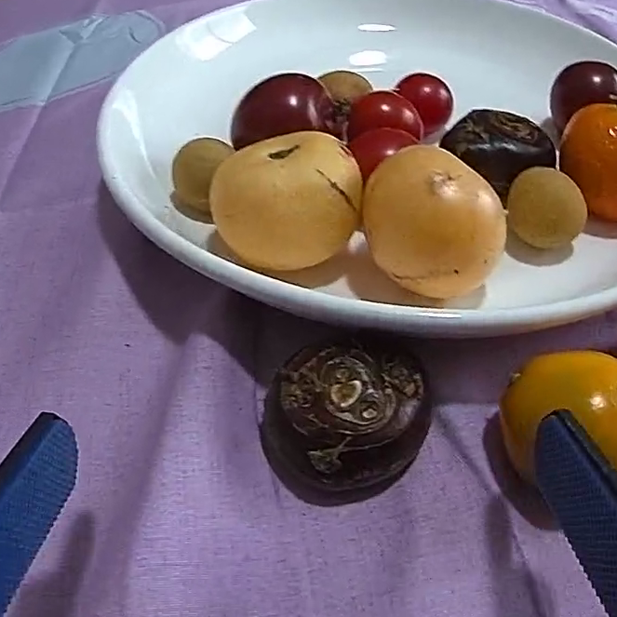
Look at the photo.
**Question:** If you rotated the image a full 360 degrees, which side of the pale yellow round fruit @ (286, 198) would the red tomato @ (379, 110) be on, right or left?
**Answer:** Right.

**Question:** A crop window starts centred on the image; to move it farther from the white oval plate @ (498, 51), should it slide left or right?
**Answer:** Left.

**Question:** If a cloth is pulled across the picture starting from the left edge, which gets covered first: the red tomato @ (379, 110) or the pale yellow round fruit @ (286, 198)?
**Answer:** The pale yellow round fruit.

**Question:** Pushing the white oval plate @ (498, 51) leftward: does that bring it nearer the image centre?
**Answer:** Yes.

